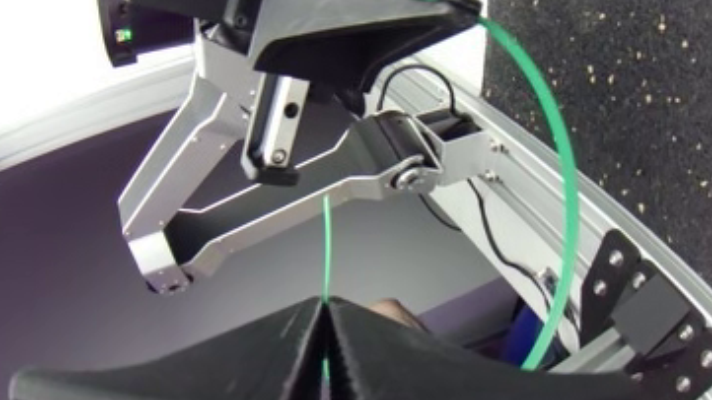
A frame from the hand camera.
Could you estimate how far the point at (142, 322) is from the camera? Give it in meters. Round it. Leave out the unit.
1.3
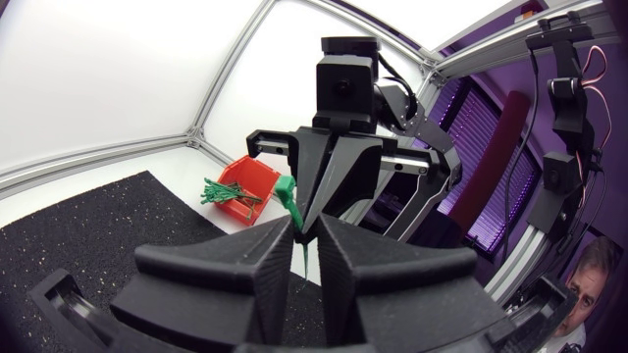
Could you estimate how far the point at (472, 47) is from the camera? Give it in meters. Round it. Leave out the unit.
0.4
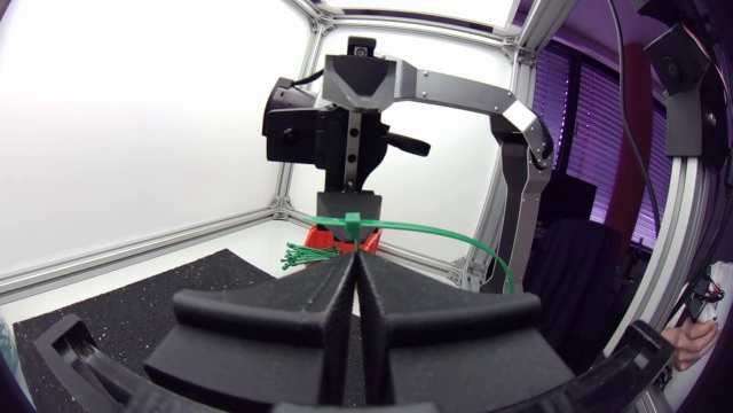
Could you estimate how far the point at (425, 30) is from the camera? Give it in meters. Round it. Leave out the unit.
0.7
